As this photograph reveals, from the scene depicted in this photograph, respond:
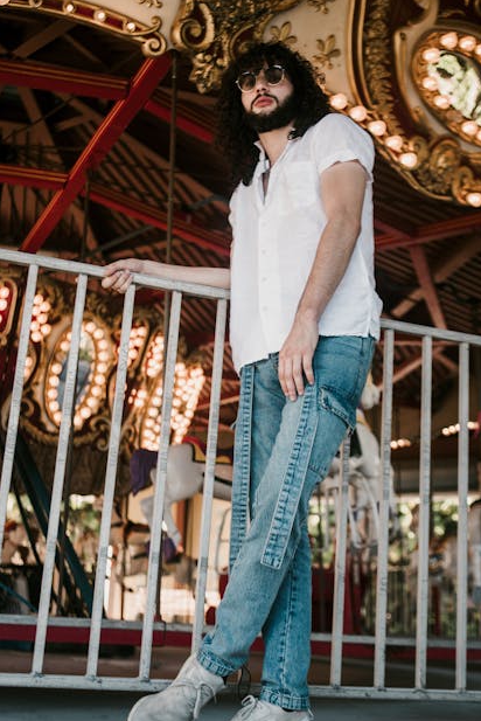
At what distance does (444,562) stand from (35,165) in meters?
5.77

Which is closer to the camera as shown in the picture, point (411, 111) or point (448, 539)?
point (411, 111)

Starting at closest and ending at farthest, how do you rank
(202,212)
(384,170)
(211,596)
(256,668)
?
(256,668)
(384,170)
(202,212)
(211,596)

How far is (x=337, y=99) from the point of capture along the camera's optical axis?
12.0ft

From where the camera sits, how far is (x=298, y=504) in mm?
1939

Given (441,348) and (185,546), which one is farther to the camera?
(185,546)

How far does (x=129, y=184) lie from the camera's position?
9.06 meters

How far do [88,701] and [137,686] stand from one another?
982 millimetres

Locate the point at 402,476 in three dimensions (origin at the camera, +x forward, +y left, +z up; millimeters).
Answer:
(15935, -2818, -2014)

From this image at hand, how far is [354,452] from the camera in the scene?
6.45m

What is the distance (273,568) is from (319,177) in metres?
0.91

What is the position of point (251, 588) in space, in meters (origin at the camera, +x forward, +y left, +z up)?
(1.90, -0.02, -0.47)

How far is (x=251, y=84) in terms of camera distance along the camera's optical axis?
2.32 meters

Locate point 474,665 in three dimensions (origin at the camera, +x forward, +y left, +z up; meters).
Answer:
(6.93, -1.78, -2.31)

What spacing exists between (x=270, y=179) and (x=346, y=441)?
0.73 metres

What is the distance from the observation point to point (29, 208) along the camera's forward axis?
9.32 metres

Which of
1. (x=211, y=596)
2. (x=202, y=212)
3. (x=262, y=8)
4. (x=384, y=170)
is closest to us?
(x=262, y=8)

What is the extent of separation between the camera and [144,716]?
180 cm

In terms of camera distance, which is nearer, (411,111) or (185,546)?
(411,111)

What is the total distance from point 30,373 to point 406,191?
349 cm

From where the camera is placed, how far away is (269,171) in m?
2.33

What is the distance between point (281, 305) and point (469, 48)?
7.97ft

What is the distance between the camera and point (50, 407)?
773 cm
